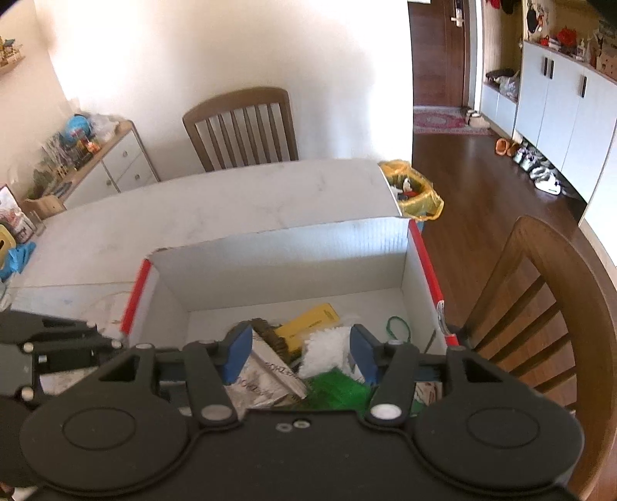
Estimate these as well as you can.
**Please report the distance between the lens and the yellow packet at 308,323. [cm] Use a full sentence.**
Looking through the camera, the yellow packet at 308,323 is about 27.9 centimetres away.

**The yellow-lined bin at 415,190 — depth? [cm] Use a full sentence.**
The distance from the camera to the yellow-lined bin at 415,190 comes out to 119.1 centimetres.

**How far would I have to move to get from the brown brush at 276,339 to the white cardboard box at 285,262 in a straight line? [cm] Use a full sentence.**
The distance separating the brown brush at 276,339 and the white cardboard box at 285,262 is roughly 7.9 centimetres.

